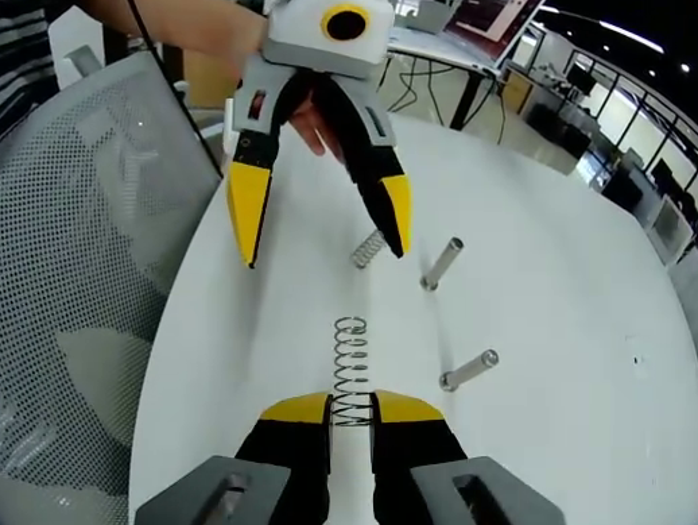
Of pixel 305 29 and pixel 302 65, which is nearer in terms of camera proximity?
pixel 305 29

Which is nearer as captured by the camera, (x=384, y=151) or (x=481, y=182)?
(x=384, y=151)

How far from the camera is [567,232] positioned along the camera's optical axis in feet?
1.252

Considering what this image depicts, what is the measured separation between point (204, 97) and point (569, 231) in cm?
242.9

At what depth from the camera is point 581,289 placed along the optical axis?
0.300 metres

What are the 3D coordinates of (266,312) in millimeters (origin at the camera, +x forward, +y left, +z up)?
(206, 62, -37)

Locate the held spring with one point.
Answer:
[349,354]

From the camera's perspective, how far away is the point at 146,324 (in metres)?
0.195

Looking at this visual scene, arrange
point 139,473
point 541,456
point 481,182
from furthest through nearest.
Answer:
1. point 481,182
2. point 541,456
3. point 139,473

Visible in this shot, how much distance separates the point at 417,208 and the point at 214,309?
0.237 metres

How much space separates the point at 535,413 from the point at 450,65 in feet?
1.847

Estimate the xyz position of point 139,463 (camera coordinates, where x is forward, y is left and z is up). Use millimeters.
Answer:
(113, 137, -132)

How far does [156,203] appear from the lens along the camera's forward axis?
0.210 meters

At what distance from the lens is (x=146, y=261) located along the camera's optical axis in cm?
20.1

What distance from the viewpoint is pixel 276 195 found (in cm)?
28.9

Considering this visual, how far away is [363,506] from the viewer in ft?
0.429

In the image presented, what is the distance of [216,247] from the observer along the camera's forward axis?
0.765ft

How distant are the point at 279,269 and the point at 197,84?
227.7 centimetres
